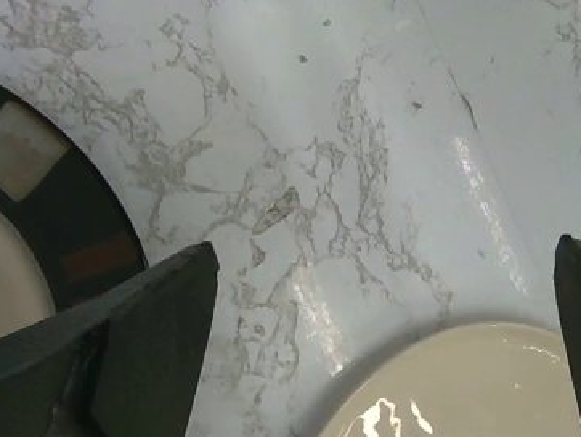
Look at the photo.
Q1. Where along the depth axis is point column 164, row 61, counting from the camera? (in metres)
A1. ~0.27 m

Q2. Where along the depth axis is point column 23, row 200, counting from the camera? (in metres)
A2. ~0.24 m

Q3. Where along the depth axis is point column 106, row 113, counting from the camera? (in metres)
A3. ~0.26 m

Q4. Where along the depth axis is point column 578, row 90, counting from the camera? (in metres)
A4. ~0.33 m

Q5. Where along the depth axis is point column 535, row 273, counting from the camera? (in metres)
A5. ~0.31 m

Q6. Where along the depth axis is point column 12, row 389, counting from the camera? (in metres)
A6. ~0.08 m

